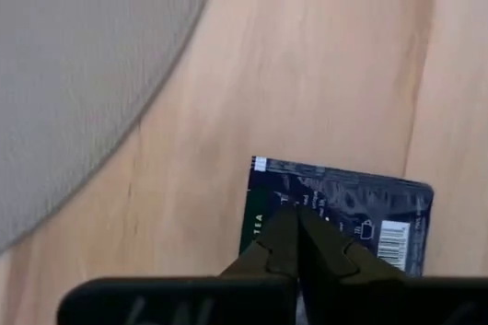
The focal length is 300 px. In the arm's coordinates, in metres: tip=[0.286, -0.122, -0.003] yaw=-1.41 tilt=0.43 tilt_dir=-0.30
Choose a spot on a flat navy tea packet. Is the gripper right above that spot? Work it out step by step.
Flat navy tea packet: at (358, 207)
Spot straight below the gripper: (290, 218)
Error right in the picture: about 0.023 m
Error up in the picture: about 0.004 m
Picture right, in the arm's axes = (cos(yaw), sin(yaw)) = (cos(-1.41), sin(-1.41)) = (0.160, -0.987)
Picture up, in the arm's axes = (-sin(yaw), cos(yaw)) = (0.987, 0.160)
Move = error right * picture right + error up * picture up = 0.023 * (0.160, -0.987) + 0.004 * (0.987, 0.160) = (0.008, -0.022) m
Goal = tip + move = (0.286, -0.122) + (0.008, -0.022) = (0.294, -0.144) m
Length of the move = sqrt(0.008^2 + (-0.022)^2) = 0.023 m
Lined up (within 0.02 m)? 0.023 >= 0.02, so no
